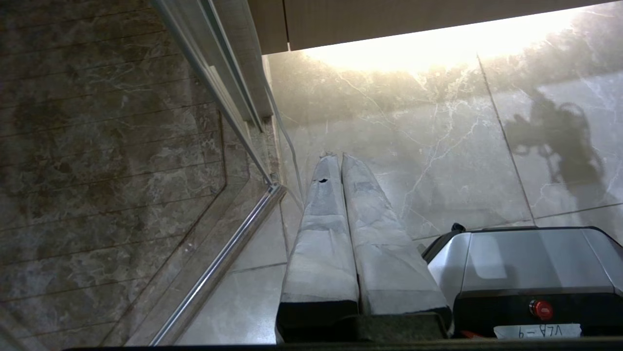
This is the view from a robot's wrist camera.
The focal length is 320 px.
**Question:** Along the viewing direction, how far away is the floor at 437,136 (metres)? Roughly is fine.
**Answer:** 0.79 metres

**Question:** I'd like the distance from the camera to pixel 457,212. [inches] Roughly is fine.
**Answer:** 29 inches

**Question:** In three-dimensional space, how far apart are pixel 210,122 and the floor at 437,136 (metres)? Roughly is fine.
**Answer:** 0.56 metres

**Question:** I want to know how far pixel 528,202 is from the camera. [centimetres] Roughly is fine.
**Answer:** 75 centimetres

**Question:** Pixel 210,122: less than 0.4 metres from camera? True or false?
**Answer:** false

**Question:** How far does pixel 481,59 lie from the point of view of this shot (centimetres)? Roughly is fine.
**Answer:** 85 centimetres

